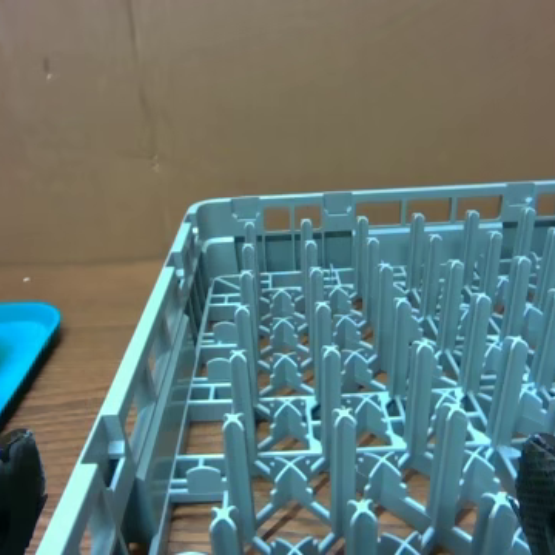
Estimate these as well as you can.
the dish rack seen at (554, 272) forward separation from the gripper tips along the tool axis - 0.326 metres
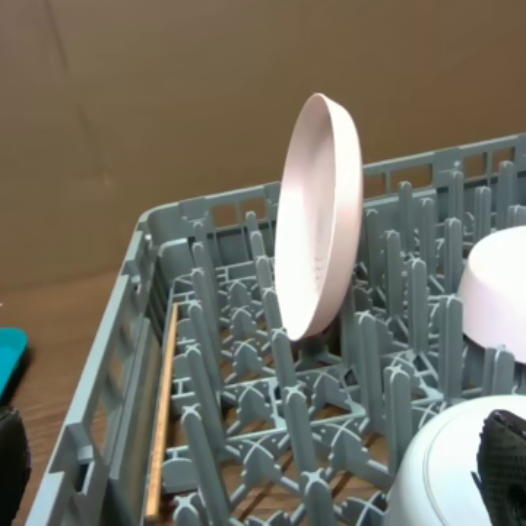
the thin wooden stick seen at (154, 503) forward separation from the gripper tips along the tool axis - 0.117 metres
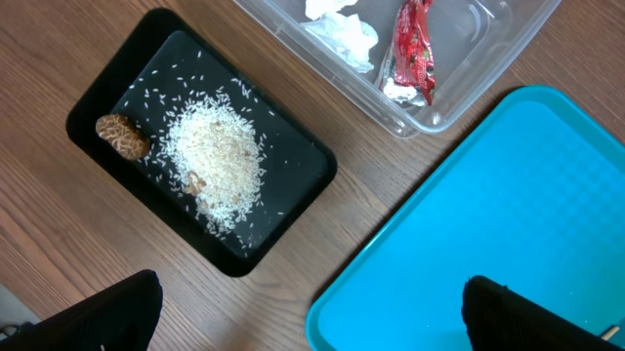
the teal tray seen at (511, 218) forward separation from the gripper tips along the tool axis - 0.246 metres
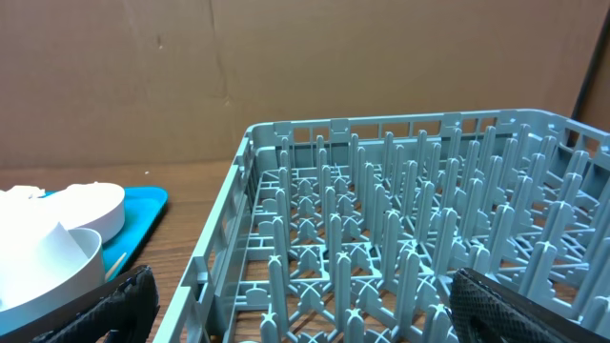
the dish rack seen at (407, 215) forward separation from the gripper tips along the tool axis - 0.270 metres
